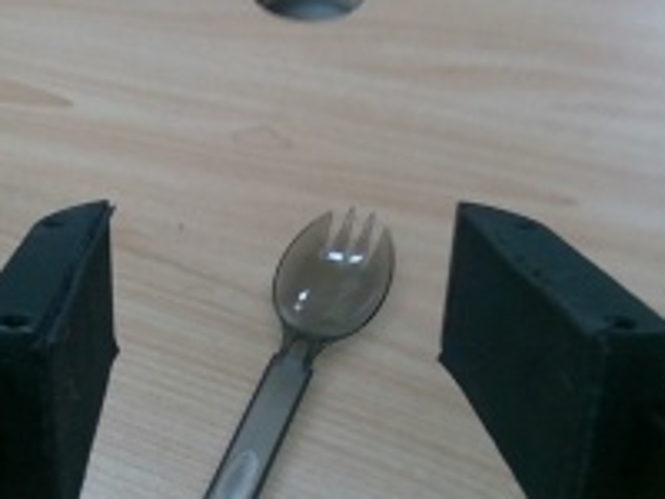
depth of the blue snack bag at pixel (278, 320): no blue snack bag in view
the spork at pixel (330, 274)/the surface at (450, 54) farther from lens: the surface at (450, 54)
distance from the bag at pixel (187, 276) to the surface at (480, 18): not in this picture
the surface at (380, 207) depth: 23.9cm
